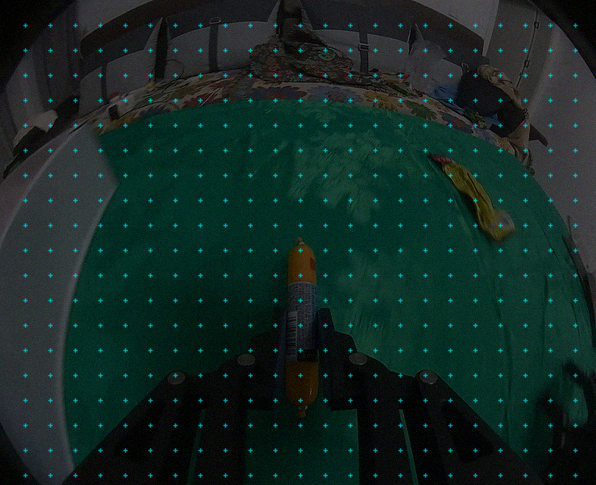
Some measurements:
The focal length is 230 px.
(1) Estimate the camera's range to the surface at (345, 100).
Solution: 57.9 centimetres.
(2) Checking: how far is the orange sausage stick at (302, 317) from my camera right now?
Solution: 11.0 centimetres.
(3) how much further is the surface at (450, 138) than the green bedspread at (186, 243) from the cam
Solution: 16.7 centimetres.
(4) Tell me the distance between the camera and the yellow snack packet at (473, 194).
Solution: 22.9 centimetres.
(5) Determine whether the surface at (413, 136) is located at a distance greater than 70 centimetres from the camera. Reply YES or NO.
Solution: NO.
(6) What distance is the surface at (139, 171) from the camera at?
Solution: 22.3 centimetres.
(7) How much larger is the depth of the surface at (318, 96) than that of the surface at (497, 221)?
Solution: 37.1 centimetres.
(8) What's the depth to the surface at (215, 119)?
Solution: 29.1 centimetres.
